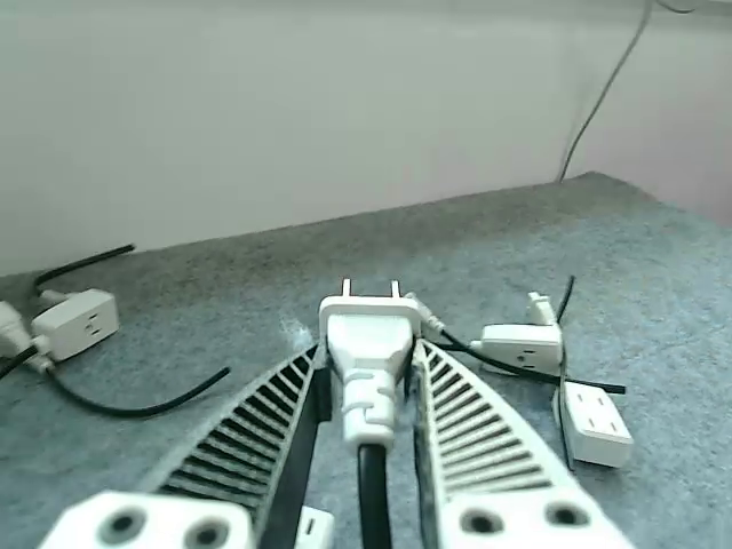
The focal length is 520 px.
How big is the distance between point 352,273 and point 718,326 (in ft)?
0.987

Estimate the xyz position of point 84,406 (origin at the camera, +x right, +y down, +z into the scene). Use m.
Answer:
(-0.161, 0.075, 0.296)

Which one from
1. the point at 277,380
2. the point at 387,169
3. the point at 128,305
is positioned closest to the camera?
the point at 277,380

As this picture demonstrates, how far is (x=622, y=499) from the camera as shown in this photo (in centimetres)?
26.5

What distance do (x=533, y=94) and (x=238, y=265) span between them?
384 millimetres

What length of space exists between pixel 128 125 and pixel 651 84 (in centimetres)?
61.8

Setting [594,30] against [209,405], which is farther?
[594,30]

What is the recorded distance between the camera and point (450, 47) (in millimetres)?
507

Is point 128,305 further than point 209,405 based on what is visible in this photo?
Yes

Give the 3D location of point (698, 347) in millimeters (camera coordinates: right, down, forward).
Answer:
(250, 54, 390)

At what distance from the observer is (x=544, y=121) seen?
0.620 metres

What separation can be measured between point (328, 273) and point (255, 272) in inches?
2.50

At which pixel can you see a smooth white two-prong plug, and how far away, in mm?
(364, 382), 121 mm

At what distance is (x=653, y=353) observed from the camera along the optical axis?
37.8 centimetres

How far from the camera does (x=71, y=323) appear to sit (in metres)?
0.324

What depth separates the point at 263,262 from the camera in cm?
46.6

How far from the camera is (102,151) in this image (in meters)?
0.412

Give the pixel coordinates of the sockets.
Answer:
[595, 420]

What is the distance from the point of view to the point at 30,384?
30.9 centimetres
